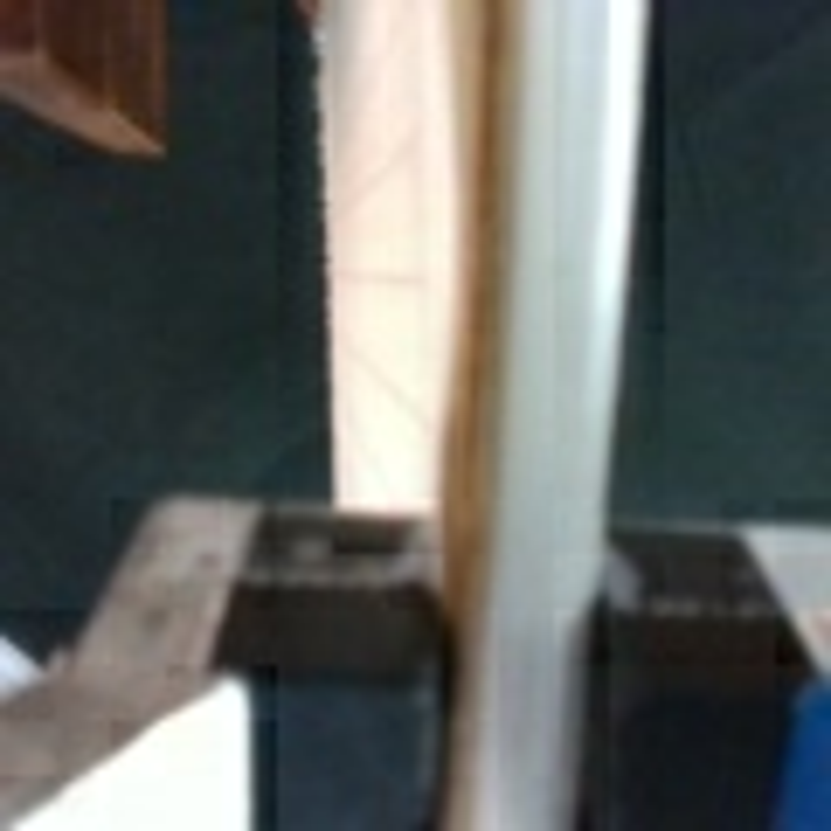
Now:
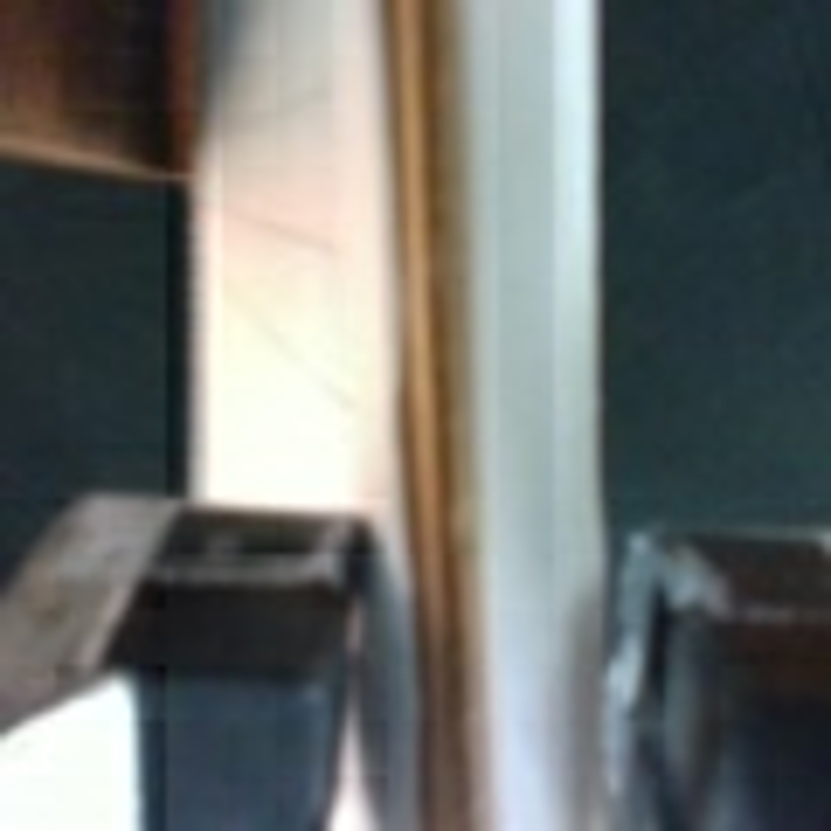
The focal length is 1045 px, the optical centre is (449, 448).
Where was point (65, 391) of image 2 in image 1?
[10, 372]
